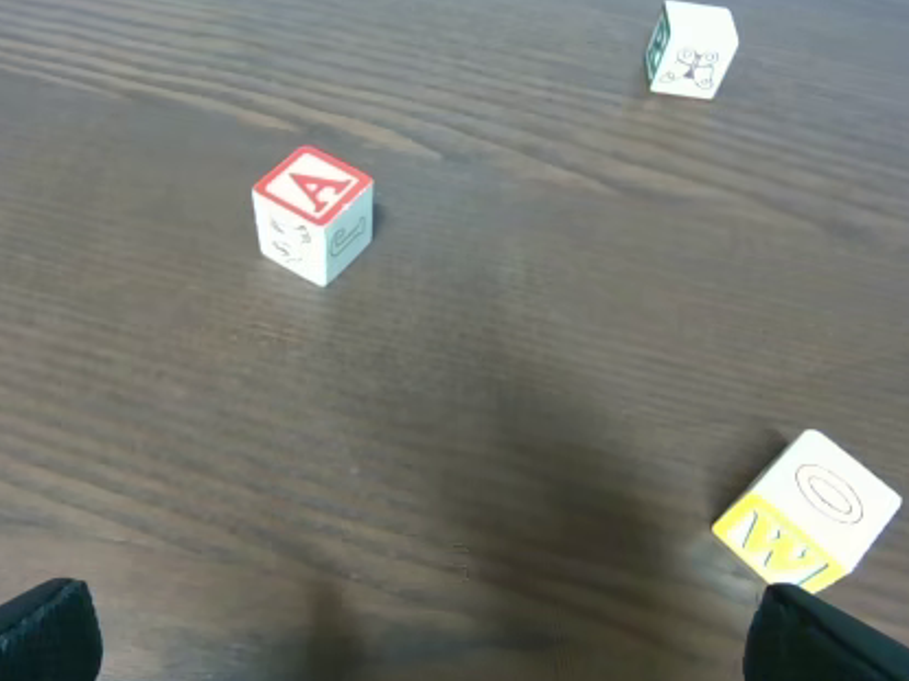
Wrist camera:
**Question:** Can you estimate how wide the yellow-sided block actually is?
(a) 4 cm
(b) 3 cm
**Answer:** (a)

